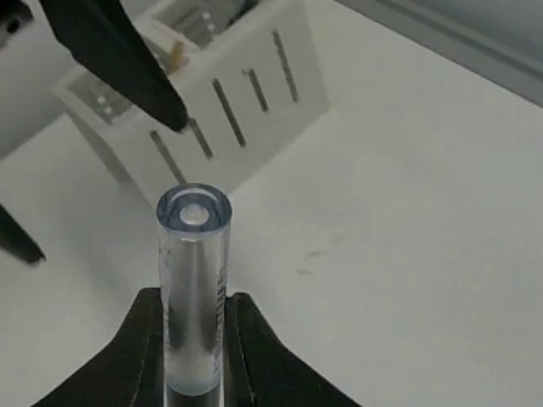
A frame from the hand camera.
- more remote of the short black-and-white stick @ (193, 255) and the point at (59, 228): point at (59, 228)
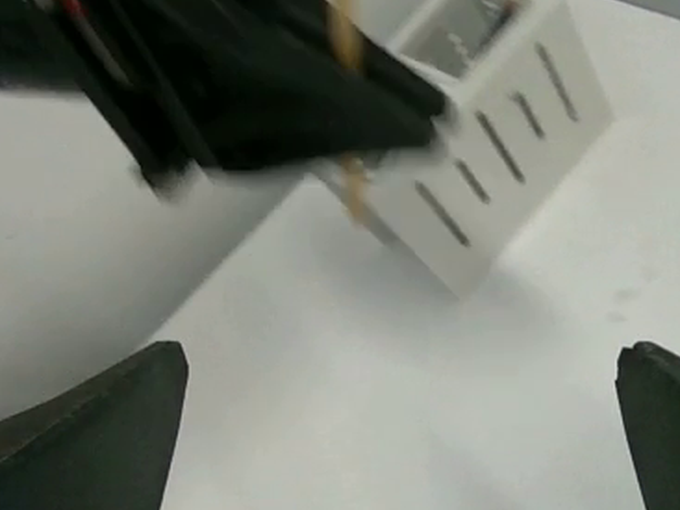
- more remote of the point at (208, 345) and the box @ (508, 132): point at (208, 345)
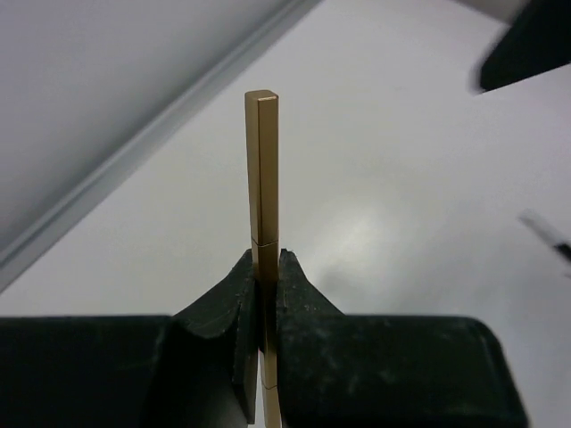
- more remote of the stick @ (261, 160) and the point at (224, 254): point at (224, 254)
